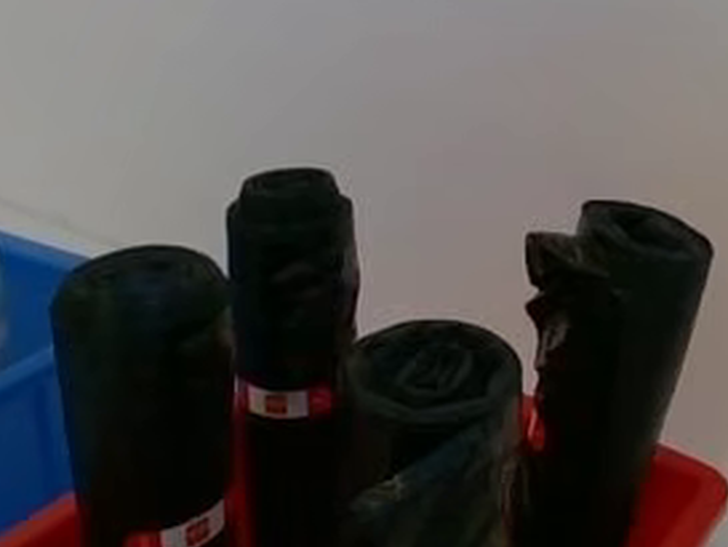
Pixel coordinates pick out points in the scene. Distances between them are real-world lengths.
Going straight from point (206, 532) to point (585, 44) covers 10.0 inches.
A string stretched from point (177, 318) to point (366, 289) would measure 12.3 inches.
Point (366, 289) sits deeper in the scene than point (153, 356), by 12.2 inches.
Measured from the camera, point (177, 318) is 10.3 inches away.
